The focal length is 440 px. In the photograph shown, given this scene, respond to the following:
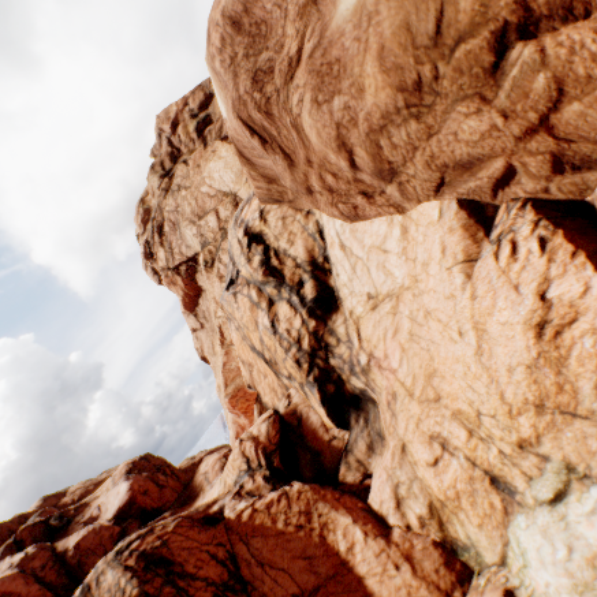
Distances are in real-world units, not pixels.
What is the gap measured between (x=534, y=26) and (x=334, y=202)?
637cm

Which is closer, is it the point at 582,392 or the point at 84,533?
the point at 582,392

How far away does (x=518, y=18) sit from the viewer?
21.4 feet

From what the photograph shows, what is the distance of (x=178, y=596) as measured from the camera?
928 cm

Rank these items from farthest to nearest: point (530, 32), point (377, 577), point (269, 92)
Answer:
point (269, 92) → point (377, 577) → point (530, 32)

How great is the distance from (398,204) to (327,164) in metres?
2.12

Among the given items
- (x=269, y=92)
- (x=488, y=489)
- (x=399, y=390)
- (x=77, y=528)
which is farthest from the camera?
(x=77, y=528)

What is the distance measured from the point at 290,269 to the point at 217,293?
14.9 metres

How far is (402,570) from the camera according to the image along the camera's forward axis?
8.67 metres

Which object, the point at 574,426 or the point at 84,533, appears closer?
the point at 574,426

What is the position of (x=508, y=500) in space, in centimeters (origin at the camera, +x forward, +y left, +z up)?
(773, -357, -345)

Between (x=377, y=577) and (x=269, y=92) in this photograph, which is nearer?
(x=377, y=577)

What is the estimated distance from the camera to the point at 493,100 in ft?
24.2

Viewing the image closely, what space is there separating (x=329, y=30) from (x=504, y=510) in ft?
32.9

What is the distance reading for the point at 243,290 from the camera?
53.3 ft

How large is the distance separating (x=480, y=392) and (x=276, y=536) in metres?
6.02

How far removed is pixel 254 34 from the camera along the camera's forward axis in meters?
11.4

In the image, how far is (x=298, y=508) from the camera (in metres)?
11.0

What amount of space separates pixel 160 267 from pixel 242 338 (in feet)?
67.1

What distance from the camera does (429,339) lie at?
32.3 ft

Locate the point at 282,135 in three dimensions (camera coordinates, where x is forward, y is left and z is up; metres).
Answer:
(12.07, 0.48, 4.53)

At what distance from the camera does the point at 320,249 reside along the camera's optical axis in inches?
552

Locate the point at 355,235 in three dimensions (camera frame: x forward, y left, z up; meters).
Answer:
(12.56, -1.60, 1.81)
